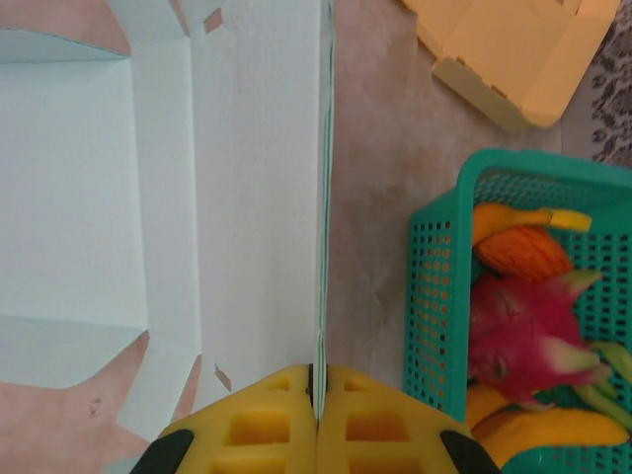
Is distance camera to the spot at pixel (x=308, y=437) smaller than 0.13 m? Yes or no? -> Yes.
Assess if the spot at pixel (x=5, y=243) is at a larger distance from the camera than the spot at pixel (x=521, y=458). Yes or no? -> No.
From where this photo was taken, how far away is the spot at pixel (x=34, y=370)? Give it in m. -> 0.184 m.
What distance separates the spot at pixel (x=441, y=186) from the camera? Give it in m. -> 0.383 m.
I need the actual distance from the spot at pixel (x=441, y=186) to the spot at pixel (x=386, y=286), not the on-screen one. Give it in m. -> 0.116 m.
